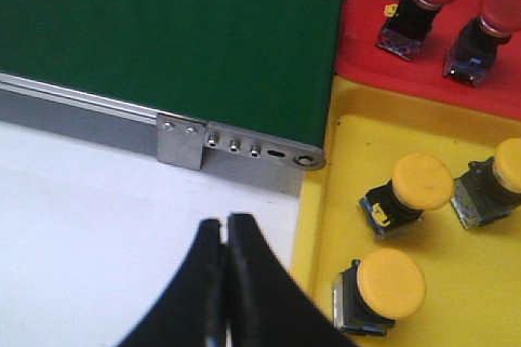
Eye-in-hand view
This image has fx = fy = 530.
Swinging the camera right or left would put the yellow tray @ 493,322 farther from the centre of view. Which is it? left
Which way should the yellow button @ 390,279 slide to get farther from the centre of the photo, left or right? right
